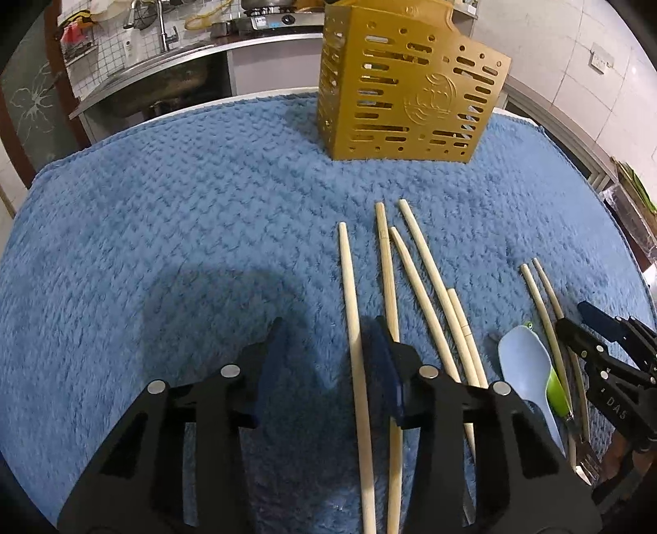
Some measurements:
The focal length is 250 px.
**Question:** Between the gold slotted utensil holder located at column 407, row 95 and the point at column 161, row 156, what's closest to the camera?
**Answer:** The nearer one is the gold slotted utensil holder located at column 407, row 95.

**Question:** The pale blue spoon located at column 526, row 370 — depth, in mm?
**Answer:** Estimated at 108 mm.

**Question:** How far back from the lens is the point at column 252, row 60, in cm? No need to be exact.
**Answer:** Maybe 70 cm.

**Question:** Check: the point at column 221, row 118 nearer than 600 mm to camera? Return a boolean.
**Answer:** true

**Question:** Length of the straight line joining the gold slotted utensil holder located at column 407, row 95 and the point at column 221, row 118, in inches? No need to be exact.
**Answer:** Around 8 in.

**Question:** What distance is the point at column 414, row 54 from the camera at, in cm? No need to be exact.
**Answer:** Its depth is about 13 cm.

